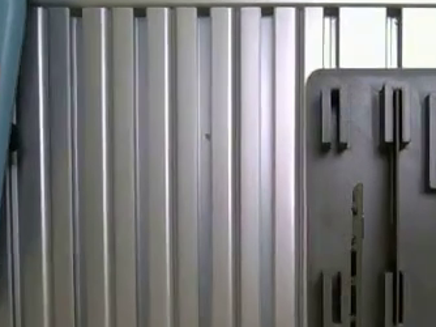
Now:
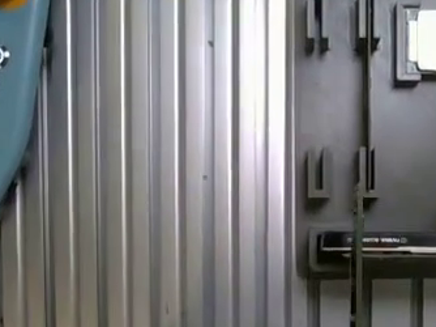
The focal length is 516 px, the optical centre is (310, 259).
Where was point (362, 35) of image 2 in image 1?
[388, 139]
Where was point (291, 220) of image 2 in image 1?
out of view
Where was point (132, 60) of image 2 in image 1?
[115, 158]
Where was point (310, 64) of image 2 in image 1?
[325, 166]
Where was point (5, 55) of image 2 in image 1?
out of view
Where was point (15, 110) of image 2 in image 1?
out of view
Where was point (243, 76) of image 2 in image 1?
[246, 177]
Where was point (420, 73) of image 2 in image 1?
out of view
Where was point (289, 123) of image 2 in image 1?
[300, 233]
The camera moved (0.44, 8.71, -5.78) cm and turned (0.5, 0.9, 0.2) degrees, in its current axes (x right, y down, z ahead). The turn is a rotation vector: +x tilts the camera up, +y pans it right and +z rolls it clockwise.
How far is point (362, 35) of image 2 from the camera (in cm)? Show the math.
Same point in image 1: (388, 139)
Lens distortion: small
With the camera's turn undone = (388, 139) rotated by (-0.5, -0.9, -0.2) degrees = (379, 144)
Disparity in y = 144 - 35 = 109 px
Pixels from centre = 144 - 259 = -115 px
Depth = (focal length · move down - pixels from centre · move ahead) / disparity = (516 · 8.71 - (-115) · (-5.78)) / 109 = (4494.36 - 664.7) / 109 = 3829.66 / 109 = 35.1 cm
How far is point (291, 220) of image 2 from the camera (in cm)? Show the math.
Same point in image 1: out of view, so can't triangulate
Depth ≈ 38.6 cm
